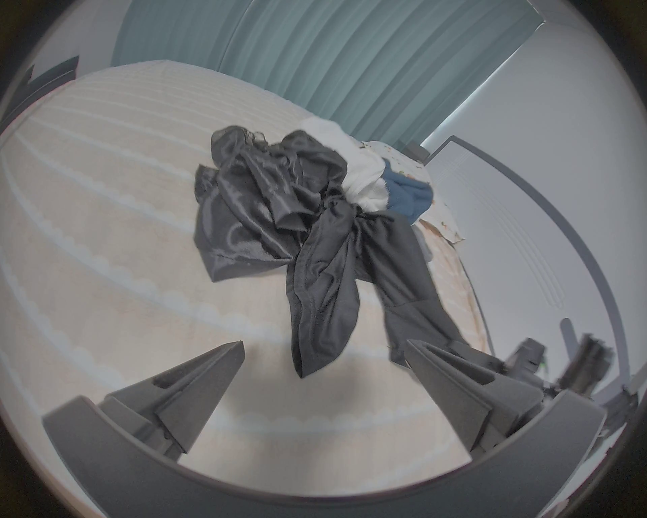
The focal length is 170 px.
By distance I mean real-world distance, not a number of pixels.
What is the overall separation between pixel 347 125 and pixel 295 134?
1297 millimetres

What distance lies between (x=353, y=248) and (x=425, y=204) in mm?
182

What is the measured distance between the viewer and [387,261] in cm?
22.9

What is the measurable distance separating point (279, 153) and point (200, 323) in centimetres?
20.9

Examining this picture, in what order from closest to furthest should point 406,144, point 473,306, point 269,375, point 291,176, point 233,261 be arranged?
point 269,375, point 233,261, point 291,176, point 473,306, point 406,144

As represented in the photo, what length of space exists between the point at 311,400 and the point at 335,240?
0.173 meters

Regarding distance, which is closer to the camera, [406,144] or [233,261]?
[233,261]

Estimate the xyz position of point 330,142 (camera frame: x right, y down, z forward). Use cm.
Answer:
(1.3, -18.2, 24.5)

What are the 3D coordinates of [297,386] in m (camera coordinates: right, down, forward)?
(-0.022, 0.112, 0.132)

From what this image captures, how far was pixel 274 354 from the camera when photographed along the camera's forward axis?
13.9 cm

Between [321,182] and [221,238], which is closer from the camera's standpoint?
[221,238]

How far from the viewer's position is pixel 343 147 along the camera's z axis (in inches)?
9.85

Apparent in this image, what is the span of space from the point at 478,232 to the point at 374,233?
65.3cm

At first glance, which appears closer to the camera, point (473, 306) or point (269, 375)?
point (269, 375)

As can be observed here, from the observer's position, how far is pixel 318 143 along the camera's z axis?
23.4 centimetres

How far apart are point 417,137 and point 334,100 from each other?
0.759 metres

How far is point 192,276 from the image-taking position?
136 millimetres

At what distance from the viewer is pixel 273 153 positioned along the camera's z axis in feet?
0.678

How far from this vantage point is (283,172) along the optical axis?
0.176 m

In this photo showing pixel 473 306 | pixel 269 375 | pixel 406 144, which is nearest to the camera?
pixel 269 375

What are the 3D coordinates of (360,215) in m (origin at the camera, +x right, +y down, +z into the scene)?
(0.056, -0.064, 0.253)

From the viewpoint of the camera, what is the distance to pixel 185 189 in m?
0.175

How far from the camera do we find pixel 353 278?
0.209m
